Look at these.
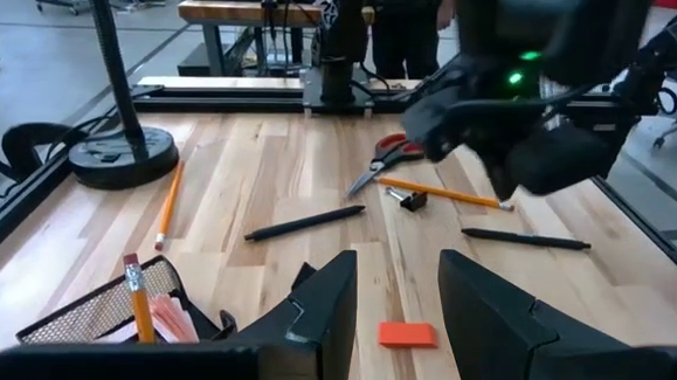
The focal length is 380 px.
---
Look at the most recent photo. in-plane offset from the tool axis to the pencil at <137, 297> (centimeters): left by 14, then down by 6
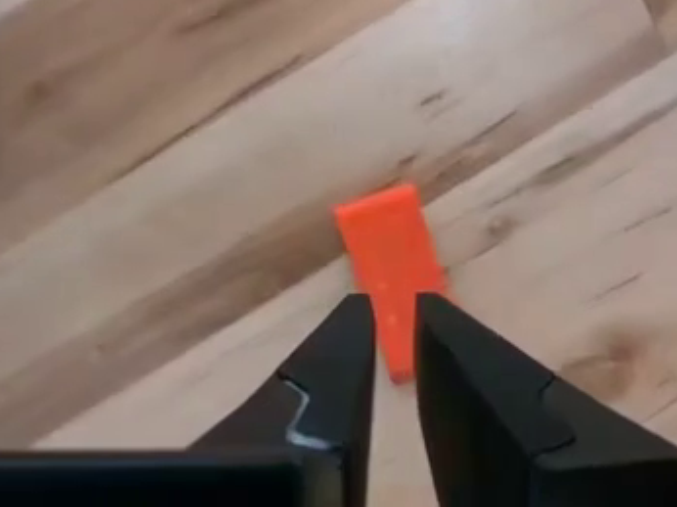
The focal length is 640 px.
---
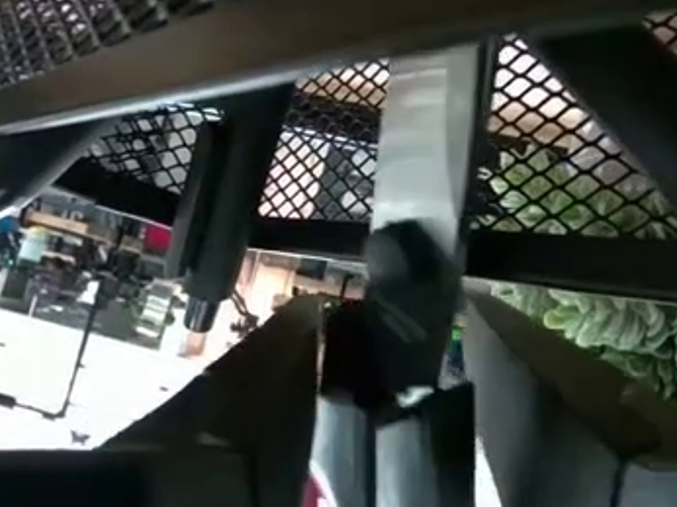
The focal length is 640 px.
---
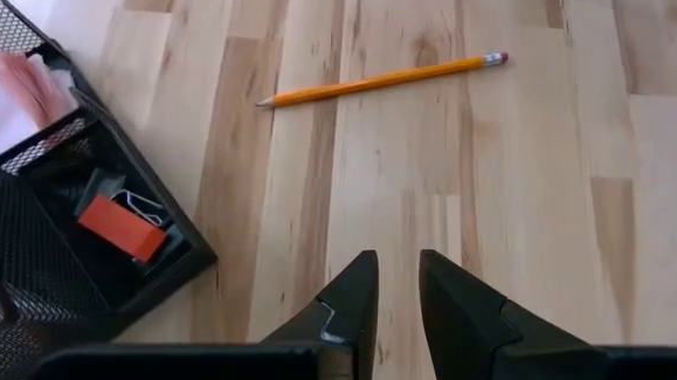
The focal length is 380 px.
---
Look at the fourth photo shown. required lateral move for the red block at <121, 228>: left
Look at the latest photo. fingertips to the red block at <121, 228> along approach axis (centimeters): 11
